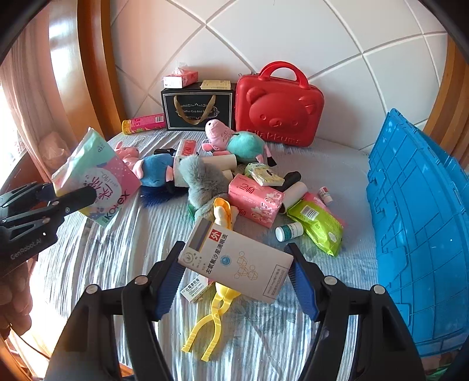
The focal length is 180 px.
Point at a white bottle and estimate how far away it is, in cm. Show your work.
Position in the image: (289, 231)
Endpoints: (275, 236), (303, 227)
Span in the image = √((303 - 275)² + (236 - 227)²) = 29 px
Real span ≈ 6.8 cm
Distance from the camera = focal length × real span / span in the image = 180 × 6.8 / 29 = 42.2 cm
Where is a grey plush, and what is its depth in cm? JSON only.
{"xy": [202, 181], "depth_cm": 37.7}
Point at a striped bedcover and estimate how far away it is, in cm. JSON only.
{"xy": [117, 248], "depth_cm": 36.8}
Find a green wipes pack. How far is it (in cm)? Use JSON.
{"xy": [319, 226], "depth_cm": 38.4}
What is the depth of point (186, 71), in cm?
55.5
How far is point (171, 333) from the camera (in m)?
0.27
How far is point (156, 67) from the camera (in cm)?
58.7
